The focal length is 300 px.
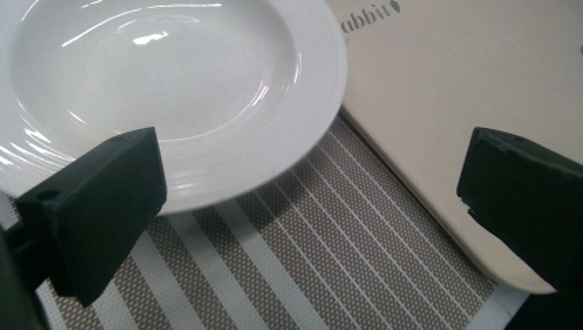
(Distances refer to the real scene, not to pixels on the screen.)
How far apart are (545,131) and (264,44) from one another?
0.706 ft

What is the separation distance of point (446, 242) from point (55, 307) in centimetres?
19.9

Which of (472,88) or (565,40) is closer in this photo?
(472,88)

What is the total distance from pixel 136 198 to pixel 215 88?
0.420ft

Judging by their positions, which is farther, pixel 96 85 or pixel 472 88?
pixel 472 88

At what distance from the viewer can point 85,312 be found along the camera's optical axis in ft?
0.428

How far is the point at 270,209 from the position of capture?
0.165 meters

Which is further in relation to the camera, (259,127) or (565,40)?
(565,40)

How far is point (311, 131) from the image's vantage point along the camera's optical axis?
0.153 meters

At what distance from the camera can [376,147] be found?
0.187 metres

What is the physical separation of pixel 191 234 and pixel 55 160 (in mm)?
69

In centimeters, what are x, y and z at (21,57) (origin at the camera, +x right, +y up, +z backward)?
(-14.3, 5.7, -15.7)

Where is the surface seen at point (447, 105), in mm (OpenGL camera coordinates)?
(114, 44, -218)

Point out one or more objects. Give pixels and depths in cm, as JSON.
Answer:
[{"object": "placemat", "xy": [310, 261], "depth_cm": 15.6}]

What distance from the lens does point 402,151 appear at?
192 mm

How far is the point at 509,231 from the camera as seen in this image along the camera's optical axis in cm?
7.3

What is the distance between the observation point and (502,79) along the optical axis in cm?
23.8

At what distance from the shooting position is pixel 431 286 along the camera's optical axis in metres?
0.160
